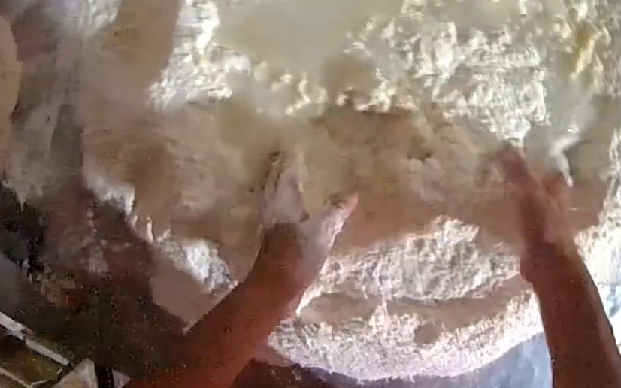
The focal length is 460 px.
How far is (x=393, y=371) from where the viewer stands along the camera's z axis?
54.0 cm

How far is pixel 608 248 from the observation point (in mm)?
489

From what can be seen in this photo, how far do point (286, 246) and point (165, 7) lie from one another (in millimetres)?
328

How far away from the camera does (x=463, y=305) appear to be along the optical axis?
482 mm

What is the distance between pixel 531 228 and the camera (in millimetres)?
376

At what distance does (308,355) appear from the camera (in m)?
0.54

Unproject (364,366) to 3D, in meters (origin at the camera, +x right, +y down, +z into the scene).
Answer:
(0.065, 0.214, 0.539)

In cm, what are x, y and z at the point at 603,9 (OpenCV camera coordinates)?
(33.0, -19.0, 40.9)

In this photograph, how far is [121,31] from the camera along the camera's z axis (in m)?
0.52

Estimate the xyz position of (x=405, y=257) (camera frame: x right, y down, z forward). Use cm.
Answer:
(10.1, 7.1, 49.1)

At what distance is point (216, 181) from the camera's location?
0.48 metres

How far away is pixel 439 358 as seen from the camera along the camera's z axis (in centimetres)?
51.2

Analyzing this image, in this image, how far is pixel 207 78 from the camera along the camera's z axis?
47.2cm

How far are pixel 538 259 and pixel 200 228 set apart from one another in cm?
34.6
